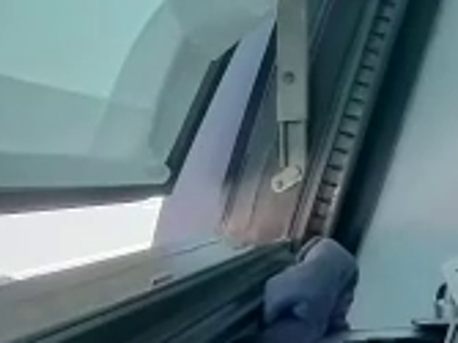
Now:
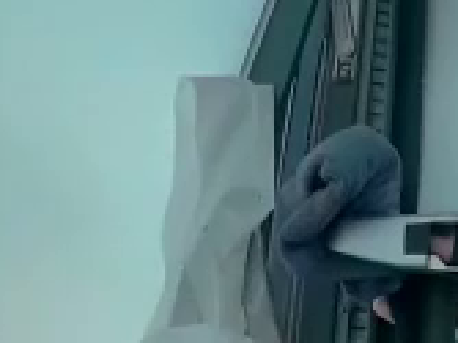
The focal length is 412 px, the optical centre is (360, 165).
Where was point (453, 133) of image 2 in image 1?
out of view
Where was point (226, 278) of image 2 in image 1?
out of view
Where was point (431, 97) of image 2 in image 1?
out of view
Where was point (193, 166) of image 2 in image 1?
out of view
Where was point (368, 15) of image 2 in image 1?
out of view
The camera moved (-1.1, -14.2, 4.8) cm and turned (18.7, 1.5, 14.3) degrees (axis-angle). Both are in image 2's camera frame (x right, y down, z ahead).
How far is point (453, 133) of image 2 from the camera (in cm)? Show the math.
Same point in image 1: out of view, so can't triangulate
Depth by eye ≈ 40.8 cm
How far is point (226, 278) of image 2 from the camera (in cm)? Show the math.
Same point in image 1: out of view, so can't triangulate
Depth by eye ≈ 32.3 cm
